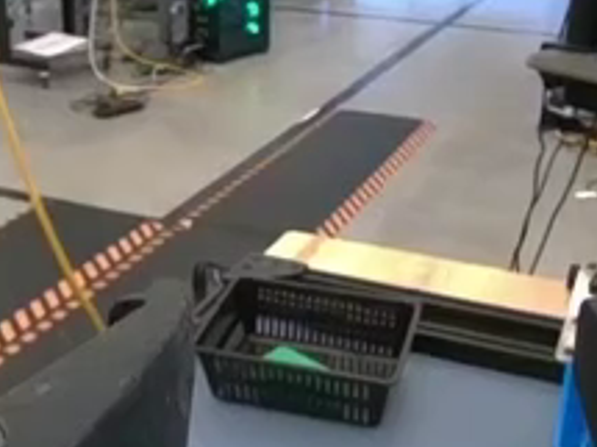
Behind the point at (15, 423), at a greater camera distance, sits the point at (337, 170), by 350 centimeters.
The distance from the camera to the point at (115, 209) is 321 centimeters.
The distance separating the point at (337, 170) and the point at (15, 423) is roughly 351 centimeters.
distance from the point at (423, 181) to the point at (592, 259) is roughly 80 centimeters
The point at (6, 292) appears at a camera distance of 260 centimeters.
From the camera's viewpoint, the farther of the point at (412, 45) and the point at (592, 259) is the point at (412, 45).
